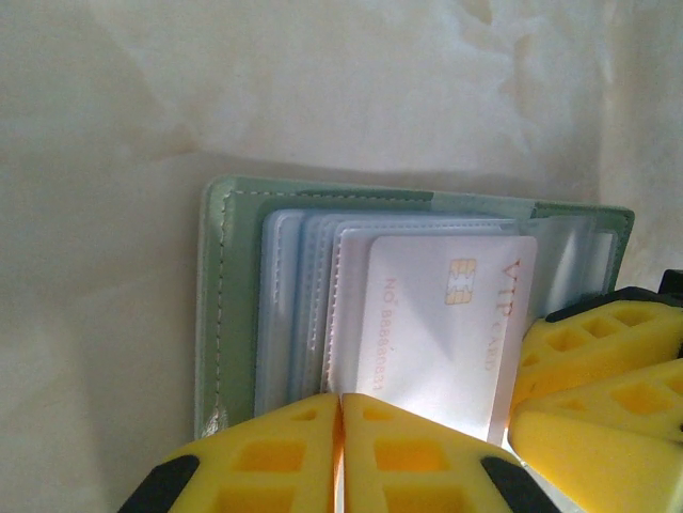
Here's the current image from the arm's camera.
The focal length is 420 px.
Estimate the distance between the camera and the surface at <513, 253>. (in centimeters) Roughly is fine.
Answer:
11 cm
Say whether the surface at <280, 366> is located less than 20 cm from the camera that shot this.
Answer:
yes
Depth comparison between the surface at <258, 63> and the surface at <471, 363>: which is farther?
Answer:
the surface at <471, 363>
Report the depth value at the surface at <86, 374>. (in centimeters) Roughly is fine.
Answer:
7 cm
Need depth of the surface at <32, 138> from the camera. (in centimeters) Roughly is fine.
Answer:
6 cm
